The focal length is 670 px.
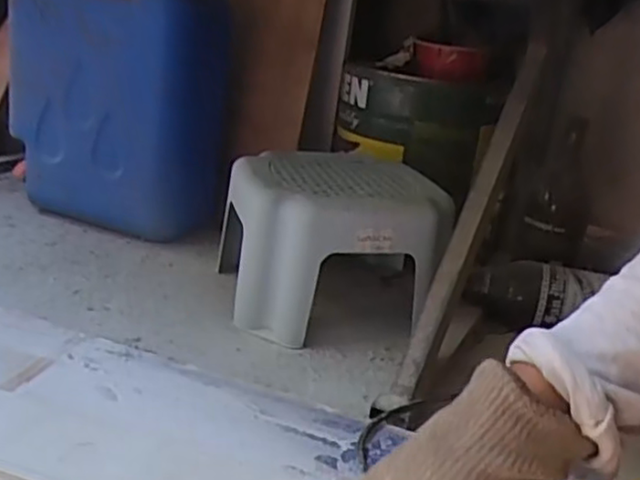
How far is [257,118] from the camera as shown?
48.93 inches

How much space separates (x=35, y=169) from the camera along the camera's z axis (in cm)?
106.1

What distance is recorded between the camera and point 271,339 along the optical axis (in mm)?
805

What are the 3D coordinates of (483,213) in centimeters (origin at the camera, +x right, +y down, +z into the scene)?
(18.4, -2.9, 75.5)

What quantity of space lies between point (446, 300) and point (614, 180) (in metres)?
0.500

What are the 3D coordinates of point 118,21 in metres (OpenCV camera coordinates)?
(-0.304, -0.329, 1.013)

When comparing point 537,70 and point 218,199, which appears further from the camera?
point 218,199

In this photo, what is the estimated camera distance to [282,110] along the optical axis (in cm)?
125.3

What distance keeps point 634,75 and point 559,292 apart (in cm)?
39.7

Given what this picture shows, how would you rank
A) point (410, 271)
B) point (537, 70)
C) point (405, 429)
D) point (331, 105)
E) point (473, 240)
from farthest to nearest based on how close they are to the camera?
point (331, 105) > point (410, 271) > point (537, 70) > point (473, 240) > point (405, 429)

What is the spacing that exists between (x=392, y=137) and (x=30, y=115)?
1.814 ft

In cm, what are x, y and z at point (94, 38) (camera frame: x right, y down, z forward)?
(-33.9, -30.3, 101.2)

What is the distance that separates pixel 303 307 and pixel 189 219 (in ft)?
1.415

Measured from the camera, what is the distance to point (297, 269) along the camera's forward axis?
0.792 metres

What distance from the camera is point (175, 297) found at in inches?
34.96

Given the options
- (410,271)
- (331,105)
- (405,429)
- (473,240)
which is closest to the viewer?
(405,429)

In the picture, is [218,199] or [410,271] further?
[218,199]

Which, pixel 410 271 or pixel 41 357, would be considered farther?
pixel 410 271

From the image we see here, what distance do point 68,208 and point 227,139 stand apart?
0.317 meters

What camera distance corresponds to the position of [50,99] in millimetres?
1020

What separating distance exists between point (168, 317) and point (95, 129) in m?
0.395

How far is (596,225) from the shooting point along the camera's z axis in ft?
3.499

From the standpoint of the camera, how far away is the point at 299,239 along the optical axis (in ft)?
2.548
